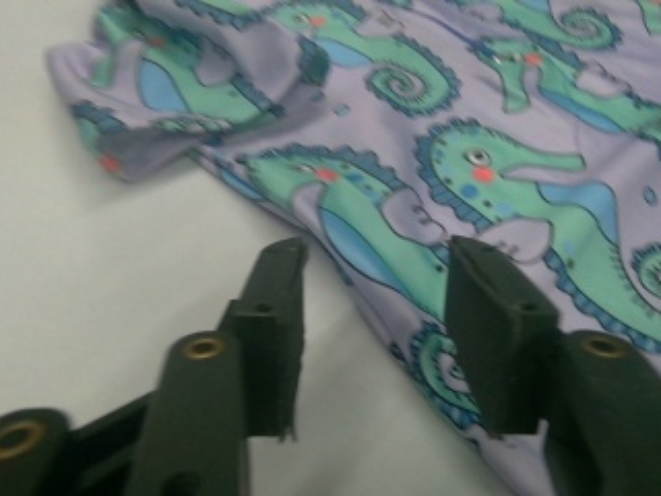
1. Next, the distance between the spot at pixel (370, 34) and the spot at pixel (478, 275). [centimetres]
17.7
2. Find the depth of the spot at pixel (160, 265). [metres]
0.142
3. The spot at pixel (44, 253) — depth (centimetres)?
14.5
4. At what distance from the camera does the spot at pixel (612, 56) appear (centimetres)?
21.3
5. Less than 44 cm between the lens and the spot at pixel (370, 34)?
Yes.
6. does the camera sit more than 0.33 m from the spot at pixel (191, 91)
No.
